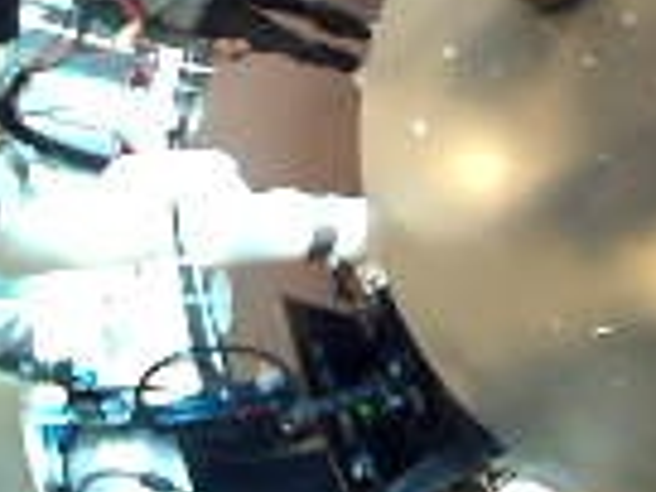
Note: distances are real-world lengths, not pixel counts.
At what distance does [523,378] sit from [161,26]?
57.82 inches

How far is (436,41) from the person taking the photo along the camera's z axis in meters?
0.41

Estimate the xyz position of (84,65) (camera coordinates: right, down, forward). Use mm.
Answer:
(-2944, -1807, 3521)

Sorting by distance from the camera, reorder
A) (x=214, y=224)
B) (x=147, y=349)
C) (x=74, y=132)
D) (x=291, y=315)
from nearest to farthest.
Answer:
(x=214, y=224) < (x=291, y=315) < (x=147, y=349) < (x=74, y=132)

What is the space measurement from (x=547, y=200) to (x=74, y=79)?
477.5cm

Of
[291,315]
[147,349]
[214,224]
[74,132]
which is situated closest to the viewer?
[214,224]

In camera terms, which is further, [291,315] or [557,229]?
[291,315]

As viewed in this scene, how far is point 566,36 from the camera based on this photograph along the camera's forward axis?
0.867 feet

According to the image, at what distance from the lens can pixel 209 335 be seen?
11.434 ft

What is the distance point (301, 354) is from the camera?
0.53 meters

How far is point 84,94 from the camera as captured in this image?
11.714ft

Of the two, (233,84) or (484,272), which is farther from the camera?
(233,84)

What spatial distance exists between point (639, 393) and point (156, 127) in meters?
4.78

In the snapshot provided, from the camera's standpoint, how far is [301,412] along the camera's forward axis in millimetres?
419

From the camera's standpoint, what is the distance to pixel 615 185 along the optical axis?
0.822 ft

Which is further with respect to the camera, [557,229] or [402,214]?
[402,214]

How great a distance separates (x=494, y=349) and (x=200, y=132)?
456.9cm

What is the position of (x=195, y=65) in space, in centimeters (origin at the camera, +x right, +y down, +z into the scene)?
(-172.4, -208.1, 402.8)

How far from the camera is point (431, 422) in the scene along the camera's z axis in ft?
1.75

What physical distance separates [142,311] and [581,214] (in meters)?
3.48

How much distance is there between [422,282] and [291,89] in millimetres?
2290

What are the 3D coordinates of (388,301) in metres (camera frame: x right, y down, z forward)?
(0.097, 0.094, 0.614)

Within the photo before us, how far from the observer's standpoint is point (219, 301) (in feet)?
11.35
